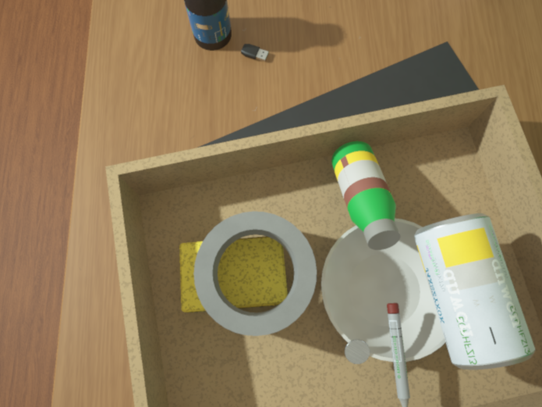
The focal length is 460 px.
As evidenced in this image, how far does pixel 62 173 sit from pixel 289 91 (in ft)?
3.56

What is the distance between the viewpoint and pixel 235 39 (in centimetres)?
56.2

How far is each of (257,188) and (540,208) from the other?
0.28 m

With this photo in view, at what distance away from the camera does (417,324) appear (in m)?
0.46

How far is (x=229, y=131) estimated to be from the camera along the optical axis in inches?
20.88

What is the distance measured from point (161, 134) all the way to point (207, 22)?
0.444 feet

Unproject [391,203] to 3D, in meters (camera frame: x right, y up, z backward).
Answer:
(0.112, 0.000, -0.428)

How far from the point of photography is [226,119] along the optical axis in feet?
1.75

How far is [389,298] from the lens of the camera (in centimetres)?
47.4

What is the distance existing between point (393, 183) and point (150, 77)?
0.31 meters

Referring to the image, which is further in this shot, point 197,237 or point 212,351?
point 197,237

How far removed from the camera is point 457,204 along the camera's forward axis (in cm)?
50.3

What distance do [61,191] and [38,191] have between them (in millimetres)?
69

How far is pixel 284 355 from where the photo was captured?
0.46 m

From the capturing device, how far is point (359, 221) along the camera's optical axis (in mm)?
430

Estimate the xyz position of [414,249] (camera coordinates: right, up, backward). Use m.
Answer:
(0.147, -0.047, -0.476)

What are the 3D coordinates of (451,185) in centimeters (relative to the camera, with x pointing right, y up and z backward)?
(19.8, 2.0, -50.8)

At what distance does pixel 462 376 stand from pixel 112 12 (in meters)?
0.58

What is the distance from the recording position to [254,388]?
0.46m
